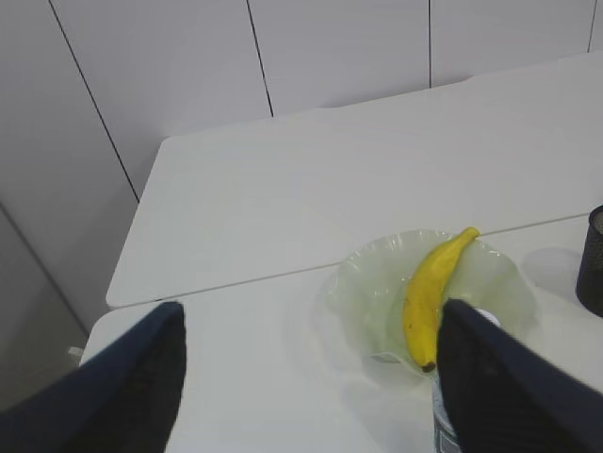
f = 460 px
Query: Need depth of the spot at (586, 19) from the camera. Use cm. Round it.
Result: 111
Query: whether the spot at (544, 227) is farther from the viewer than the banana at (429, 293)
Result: Yes
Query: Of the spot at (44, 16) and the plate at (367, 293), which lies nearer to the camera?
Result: plate at (367, 293)
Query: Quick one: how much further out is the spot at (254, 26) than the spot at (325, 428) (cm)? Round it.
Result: 57
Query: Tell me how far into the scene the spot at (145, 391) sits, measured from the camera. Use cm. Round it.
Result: 9
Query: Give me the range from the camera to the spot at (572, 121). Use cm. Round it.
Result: 89
